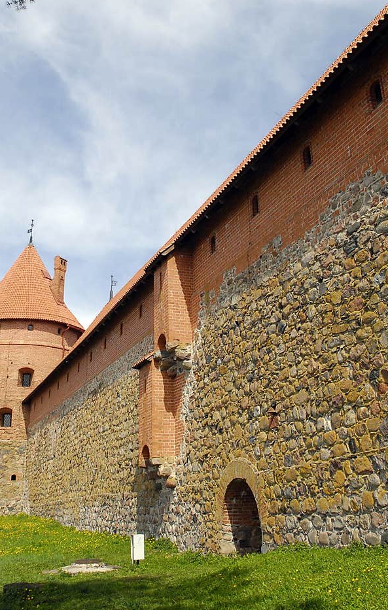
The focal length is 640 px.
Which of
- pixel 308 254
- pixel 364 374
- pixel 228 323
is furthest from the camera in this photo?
pixel 228 323

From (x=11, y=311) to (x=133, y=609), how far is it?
23855mm

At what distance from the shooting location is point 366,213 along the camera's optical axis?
7213 millimetres

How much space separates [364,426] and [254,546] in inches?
151

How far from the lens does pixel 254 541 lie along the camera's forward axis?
982 centimetres

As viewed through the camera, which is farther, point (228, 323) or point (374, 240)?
point (228, 323)

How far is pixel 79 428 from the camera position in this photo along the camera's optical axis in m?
19.6

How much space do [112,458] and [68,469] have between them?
5.06 metres

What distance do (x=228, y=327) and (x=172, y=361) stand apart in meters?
1.91

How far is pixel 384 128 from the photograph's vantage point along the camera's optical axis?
7.08 metres

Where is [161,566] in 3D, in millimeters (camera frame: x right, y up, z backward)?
(-471, -3823, -9674)

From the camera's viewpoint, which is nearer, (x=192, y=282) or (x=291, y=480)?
(x=291, y=480)

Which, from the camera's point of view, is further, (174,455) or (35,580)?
(174,455)

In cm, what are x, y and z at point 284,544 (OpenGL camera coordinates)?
(112, -296, -818)

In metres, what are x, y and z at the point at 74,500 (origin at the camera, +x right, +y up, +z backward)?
(-3.46, -5.66, -19.01)

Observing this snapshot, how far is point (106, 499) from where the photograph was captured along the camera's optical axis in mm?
16022

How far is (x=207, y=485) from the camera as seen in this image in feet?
34.4

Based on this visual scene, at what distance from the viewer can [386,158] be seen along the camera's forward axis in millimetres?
6983

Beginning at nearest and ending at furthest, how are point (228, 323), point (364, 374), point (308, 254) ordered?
point (364, 374) → point (308, 254) → point (228, 323)

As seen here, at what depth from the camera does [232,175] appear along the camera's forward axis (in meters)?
10.2

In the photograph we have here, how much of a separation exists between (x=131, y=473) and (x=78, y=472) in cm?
531

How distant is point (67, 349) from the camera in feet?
98.1

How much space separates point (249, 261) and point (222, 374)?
1.88m
